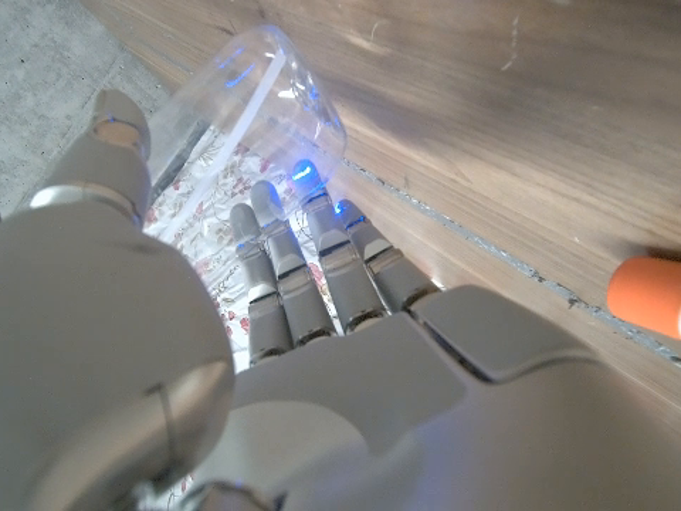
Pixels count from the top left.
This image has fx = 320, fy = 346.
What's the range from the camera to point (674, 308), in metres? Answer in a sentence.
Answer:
Point (674, 308) is at a depth of 0.131 metres.
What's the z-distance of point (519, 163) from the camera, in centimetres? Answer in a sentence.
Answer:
Point (519, 163) appears at a camera distance of 15.7 centimetres.
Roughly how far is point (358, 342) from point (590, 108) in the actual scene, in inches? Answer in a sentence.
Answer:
Point (590, 108) lies at a distance from point (358, 342) of about 4.1 inches.
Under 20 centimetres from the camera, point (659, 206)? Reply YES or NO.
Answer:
YES
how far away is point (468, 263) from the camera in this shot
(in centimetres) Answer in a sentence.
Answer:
Along the camera's viewing axis, point (468, 263) is 33.3 centimetres out.
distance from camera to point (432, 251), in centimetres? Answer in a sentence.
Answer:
Seen from the camera, point (432, 251) lies at a depth of 39.2 centimetres.
